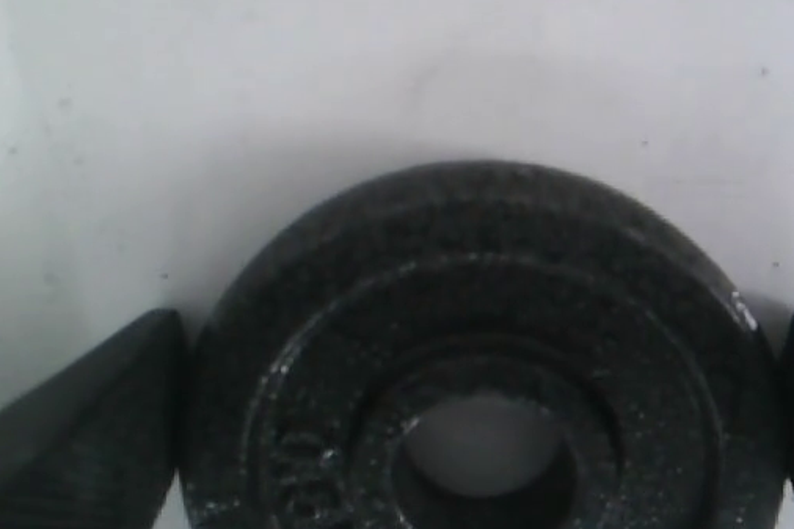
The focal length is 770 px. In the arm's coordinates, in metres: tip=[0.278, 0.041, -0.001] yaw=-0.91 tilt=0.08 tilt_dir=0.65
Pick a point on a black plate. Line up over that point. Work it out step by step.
Black plate: pixel (480, 288)
Spot straight below the gripper: (488, 360)
Offset right in the image ~ -0.002 m
Offset up in the image ~ 0.019 m
Image right, in the arm's axes = (cos(yaw), sin(yaw)) = (cos(-0.91), sin(-0.91)) = (0.614, -0.790)
Image up, in the arm's axes = (-sin(yaw), cos(yaw)) = (0.790, 0.614)
Move = offset right * image right + offset up * image up = -0.002 * (0.614, -0.790) + 0.019 * (0.790, 0.614) = (0.014, 0.013) m
New position = tip + move = (0.278, 0.041) + (0.014, 0.013) = (0.292, 0.054) m
Length of the move = sqrt(0.014**2 + 0.013**2) = 0.019 m
Lined up already (within 0.02 m)? 0.019 < 0.02, so yes
